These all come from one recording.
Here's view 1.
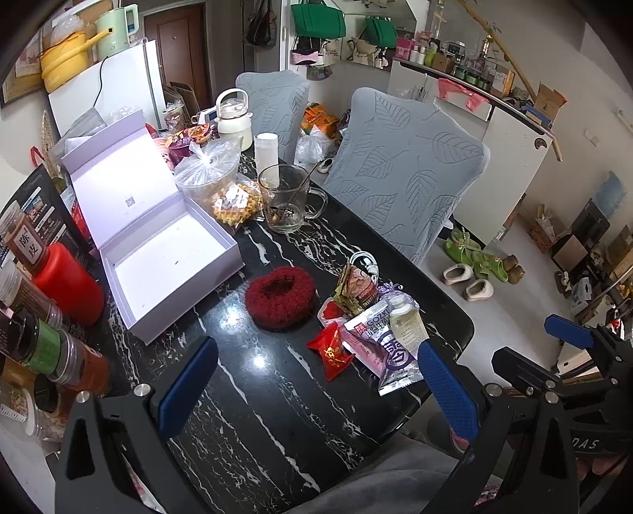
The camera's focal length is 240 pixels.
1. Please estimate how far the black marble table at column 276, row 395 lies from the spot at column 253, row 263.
Approx. 22.4 centimeters.
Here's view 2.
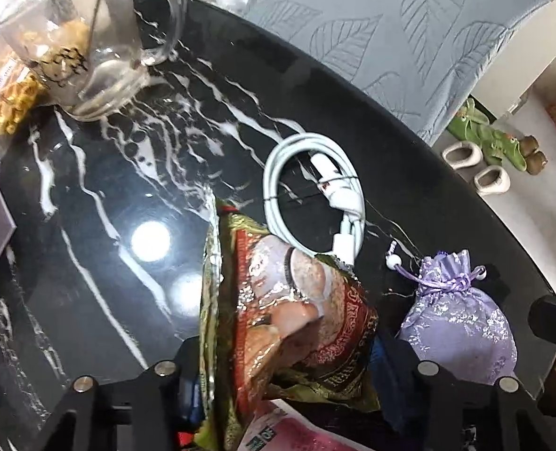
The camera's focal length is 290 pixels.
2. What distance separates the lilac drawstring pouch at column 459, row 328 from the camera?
Approx. 9.6 centimeters.
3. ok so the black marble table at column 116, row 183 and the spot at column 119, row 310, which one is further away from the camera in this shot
The black marble table at column 116, row 183.
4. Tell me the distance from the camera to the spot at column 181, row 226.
Approx. 14.6 centimeters.
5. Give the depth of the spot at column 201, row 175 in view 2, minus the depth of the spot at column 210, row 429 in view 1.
-9.4 centimeters.
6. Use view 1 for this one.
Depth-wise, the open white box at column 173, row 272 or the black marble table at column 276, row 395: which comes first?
The black marble table.
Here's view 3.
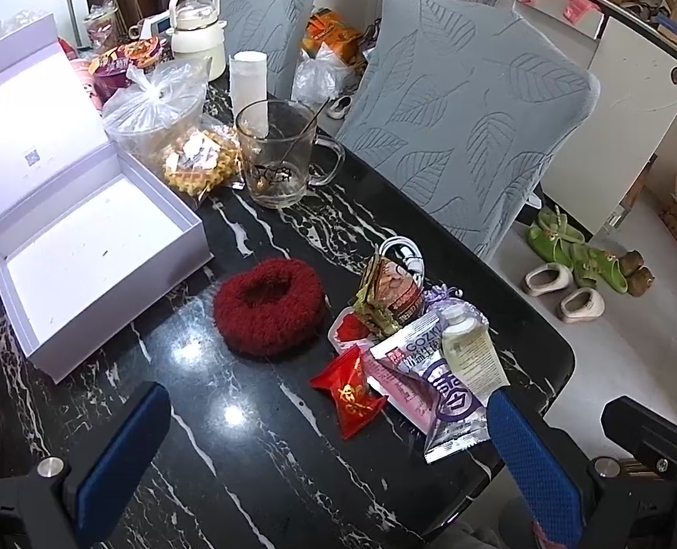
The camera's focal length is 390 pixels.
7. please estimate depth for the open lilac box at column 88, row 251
Approx. 38.9 centimeters.
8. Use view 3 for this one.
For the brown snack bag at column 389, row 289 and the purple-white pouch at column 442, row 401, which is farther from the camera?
The brown snack bag.
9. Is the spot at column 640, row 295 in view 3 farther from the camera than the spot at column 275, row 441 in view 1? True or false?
True.
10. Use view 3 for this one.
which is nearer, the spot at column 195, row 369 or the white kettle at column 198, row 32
The spot at column 195, row 369.
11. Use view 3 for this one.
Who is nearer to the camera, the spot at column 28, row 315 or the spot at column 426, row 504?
The spot at column 426, row 504.
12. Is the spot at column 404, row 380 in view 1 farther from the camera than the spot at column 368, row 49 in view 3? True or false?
False.
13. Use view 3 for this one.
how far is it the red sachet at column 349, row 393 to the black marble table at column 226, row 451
Approx. 11.7 centimeters.
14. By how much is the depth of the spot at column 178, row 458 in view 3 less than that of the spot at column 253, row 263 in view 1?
13.2 centimeters.
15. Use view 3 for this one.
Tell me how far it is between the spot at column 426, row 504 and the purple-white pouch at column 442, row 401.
Approx. 9.6 centimeters.
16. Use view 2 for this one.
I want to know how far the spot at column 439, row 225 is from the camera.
Approx. 15.3 centimeters.
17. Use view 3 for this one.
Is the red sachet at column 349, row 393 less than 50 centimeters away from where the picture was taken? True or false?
True.
